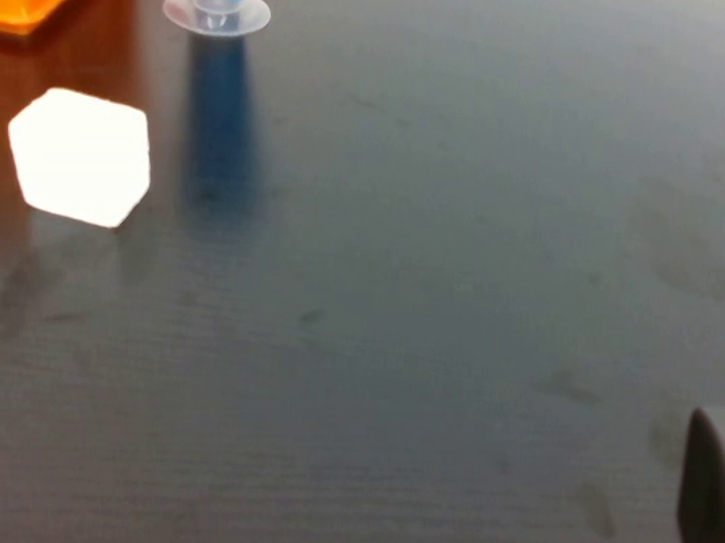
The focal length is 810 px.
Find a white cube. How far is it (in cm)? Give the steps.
Location: (78, 146)
Edges: (63, 214), (94, 97)
Apparent size = sqrt((94 - 63)^2 + (214 - 97)^2) = 121 px
True size: about 4.2 cm
Distance = focal length * true size / apparent size = 810 * 4.2 / 121 = 28.1 cm
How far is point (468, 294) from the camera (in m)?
0.286
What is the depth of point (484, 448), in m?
0.236
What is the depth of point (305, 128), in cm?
35.4
